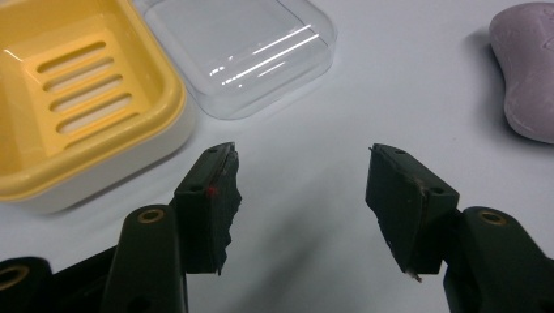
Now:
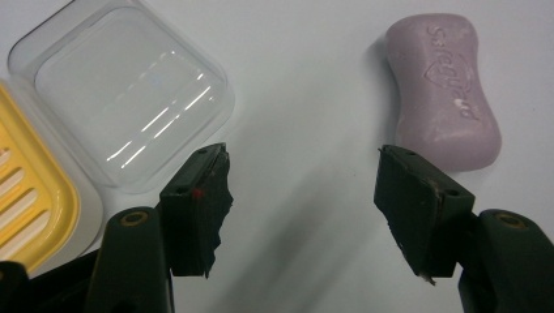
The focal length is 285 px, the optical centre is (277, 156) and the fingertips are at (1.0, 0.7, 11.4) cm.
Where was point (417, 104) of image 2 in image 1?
[535, 71]
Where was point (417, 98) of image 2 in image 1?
[535, 65]
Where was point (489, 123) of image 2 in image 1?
out of view
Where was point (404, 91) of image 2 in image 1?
[516, 63]
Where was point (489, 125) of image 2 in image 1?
out of view
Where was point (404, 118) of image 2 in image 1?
[518, 84]
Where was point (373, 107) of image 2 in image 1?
[471, 84]
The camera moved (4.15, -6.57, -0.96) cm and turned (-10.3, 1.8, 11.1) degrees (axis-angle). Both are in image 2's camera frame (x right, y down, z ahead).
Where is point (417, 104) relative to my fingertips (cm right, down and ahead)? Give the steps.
Same point in image 1: (535, 71)
Lens distortion: small
Corrected for the turn = (535, 71) rotated by (10.3, -1.8, -11.1) degrees = (514, -37)
Shift in y = -37 - 104 = -141 px
Pixels from centre = -37 - 156 = -193 px
Depth = (focal length * move down - pixels from centre * move ahead) / shift = (285 * (-6.57) - (-193) * (-0.96)) / (-141) = (-1872.45 - 185.28) / (-141) = -2057.73 / (-141) = 14.6 cm
Right of the camera = (x - centre x) * depth / focal length = (417 - 277) * 14.6 / 285 = 7.2 cm
Down from the camera = (y - centre y) * depth / focal length = (104 - 156) * 14.6 / 285 = -2.7 cm
Offset = (right, down, depth) - fingertips = (7.2, -2.7, 14.6) - (1.0, 0.7, 11.4) = (6.2, -3.4, 3.2) cm
Would closing now pinch that exact spot? no
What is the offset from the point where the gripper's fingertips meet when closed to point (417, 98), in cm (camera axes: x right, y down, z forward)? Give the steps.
Same point in image 1: (535, 65)
Lens distortion: small
Corrected for the turn = (535, 65) rotated by (10.3, -1.8, -11.1) degrees = (514, -44)
Shift in y = -44 - 98 = -142 px
Pixels from centre = -44 - 156 = -200 px
Depth = (focal length * move down - pixels from centre * move ahead) / shift = (285 * (-6.57) - (-200) * (-0.96)) / (-142) = (-1872.45 - 192) / (-142) = -2064.45 / (-142) = 14.5 cm
Right of the camera = (x - centre x) * depth / focal length = (417 - 277) * 14.5 / 285 = 7.1 cm
Down from the camera = (y - centre y) * depth / focal length = (98 - 156) * 14.5 / 285 = -3.0 cm
Offset = (right, down, depth) - fingertips = (7.1, -3.0, 14.5) - (1.0, 0.7, 11.4) = (6.1, -3.7, 3.1) cm
Would closing now pinch that exact spot? no
